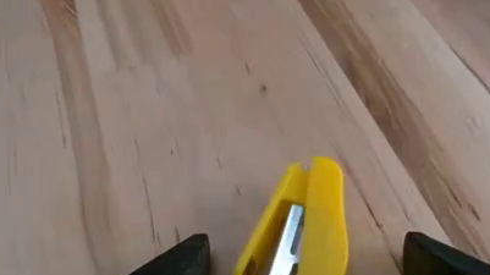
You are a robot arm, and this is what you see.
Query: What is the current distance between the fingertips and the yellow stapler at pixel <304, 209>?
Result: 0.5 in
